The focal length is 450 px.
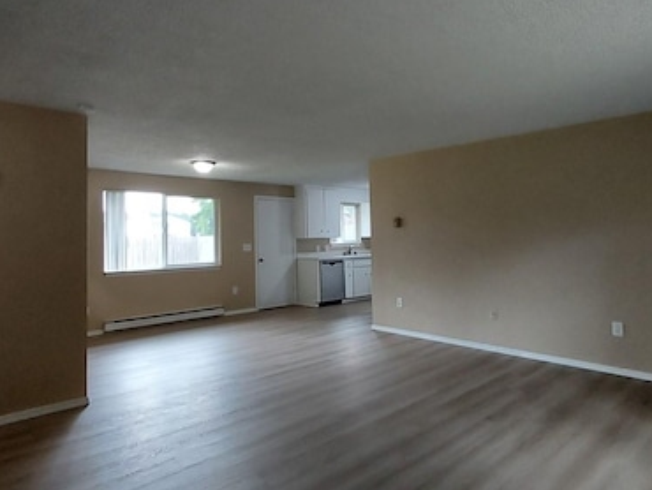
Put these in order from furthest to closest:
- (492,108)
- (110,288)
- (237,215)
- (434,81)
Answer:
(237,215) → (110,288) → (492,108) → (434,81)

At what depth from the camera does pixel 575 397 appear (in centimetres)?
322

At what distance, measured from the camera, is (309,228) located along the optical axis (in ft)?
28.2

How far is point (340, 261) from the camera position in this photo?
868 centimetres

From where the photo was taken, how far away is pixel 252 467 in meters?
2.51

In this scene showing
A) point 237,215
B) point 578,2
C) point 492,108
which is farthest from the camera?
point 237,215

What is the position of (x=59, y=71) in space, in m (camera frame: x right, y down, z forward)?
(-1.57, -1.05, 2.88)

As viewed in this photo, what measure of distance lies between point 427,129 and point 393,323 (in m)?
2.70

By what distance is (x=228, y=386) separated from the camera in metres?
3.95

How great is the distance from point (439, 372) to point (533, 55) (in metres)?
2.76

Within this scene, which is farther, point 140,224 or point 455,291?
point 140,224

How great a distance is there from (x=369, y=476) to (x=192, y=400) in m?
1.81

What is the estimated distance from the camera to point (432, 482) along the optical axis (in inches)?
87.6

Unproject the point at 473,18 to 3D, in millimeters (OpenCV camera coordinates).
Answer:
(713, -1083, 2046)

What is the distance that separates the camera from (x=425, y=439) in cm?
270

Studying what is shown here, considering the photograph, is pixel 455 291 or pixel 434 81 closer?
pixel 434 81

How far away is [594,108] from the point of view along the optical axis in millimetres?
3425

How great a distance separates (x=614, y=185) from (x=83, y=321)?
15.0 ft

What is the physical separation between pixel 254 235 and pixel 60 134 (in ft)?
15.1

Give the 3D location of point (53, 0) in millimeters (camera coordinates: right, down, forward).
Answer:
(-1145, -1049, 2050)

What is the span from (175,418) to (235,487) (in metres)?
1.15

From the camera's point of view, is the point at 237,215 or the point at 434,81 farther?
the point at 237,215

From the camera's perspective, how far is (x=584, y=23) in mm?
2054
